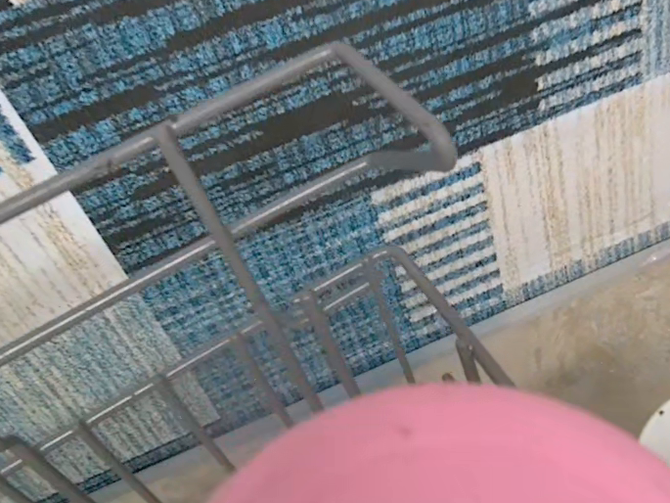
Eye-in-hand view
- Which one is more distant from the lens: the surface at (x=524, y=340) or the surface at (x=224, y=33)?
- the surface at (x=524, y=340)
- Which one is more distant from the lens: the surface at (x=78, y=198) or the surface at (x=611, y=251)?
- the surface at (x=611, y=251)
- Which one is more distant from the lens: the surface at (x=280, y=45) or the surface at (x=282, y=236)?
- the surface at (x=282, y=236)
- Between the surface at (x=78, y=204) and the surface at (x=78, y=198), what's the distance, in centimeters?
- approx. 0.3cm
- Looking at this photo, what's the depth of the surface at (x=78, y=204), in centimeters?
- approx. 36.4cm
